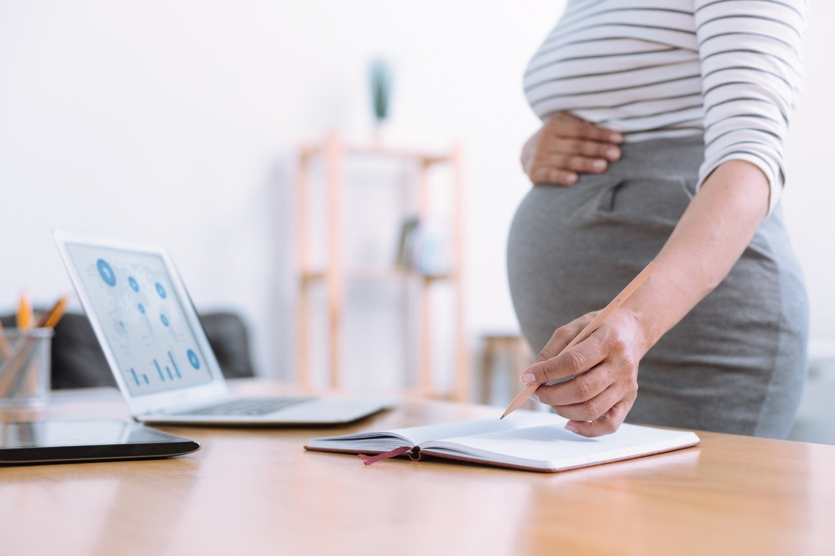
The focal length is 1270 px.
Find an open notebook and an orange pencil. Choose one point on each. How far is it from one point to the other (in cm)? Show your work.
Open notebook: at (512, 444), depth: about 87.2 cm
Orange pencil: at (589, 330), depth: about 90.0 cm
Gap across the image: about 9.6 cm
Depth gap = 90.0 - 87.2 = 2.8 cm
Distance = sqrt(gap across the image^2 + depth gap^2) = sqrt(9.6^2 + 2.8^2) = 10.0 cm
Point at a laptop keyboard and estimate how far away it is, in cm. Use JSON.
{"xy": [246, 406], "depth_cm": 113.9}
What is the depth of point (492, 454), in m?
0.846
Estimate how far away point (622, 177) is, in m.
1.186
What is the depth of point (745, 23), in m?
1.040
